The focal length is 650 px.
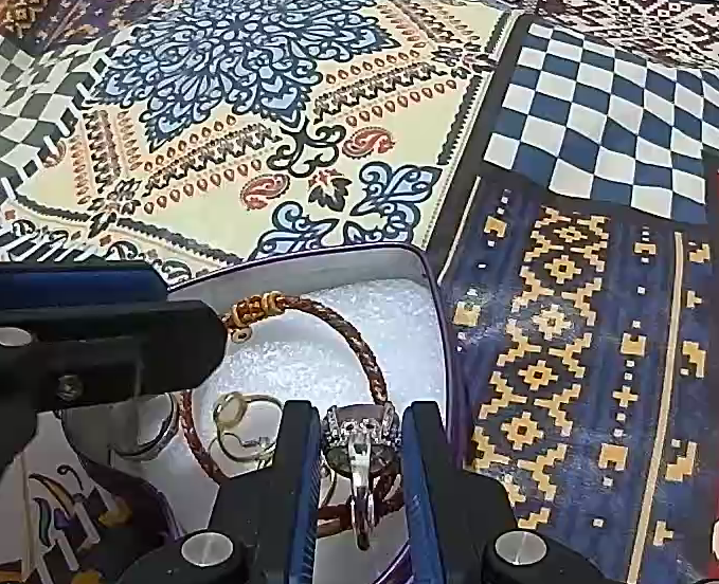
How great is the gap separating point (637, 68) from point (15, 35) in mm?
422

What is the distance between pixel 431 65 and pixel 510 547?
205 millimetres

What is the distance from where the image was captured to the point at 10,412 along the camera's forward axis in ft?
0.276

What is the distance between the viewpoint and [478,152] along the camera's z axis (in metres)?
0.219

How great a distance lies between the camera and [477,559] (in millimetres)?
81

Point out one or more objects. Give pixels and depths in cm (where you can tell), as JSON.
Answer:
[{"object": "patchwork bedspread", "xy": [635, 154], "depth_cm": 22.8}, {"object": "red braided cord bracelet", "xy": [358, 341]}, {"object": "silver jewelled ring", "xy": [363, 435]}]

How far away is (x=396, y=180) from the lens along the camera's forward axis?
218mm

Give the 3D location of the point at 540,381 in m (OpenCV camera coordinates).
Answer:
(0.049, 0.024, 0.172)

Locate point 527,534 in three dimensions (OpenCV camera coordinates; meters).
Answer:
(0.023, 0.033, 0.082)

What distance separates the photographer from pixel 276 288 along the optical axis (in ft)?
0.558

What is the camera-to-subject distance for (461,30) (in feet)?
0.858

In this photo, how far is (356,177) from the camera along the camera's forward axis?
0.222m

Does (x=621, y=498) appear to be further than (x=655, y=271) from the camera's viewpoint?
No

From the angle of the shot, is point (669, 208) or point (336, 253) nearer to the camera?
point (336, 253)

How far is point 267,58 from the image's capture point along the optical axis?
10.04 inches

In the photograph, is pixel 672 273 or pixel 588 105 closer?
pixel 672 273

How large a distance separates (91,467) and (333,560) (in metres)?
0.066

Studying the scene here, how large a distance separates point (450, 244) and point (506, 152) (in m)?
0.043
